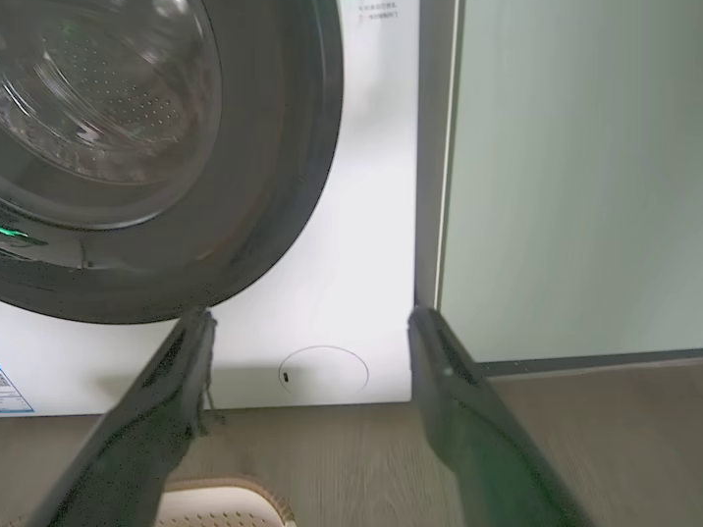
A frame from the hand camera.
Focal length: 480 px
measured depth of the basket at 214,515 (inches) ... 18
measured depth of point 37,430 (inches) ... 26
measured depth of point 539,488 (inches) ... 3
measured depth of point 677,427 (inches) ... 25
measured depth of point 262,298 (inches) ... 21
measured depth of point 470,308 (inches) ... 23
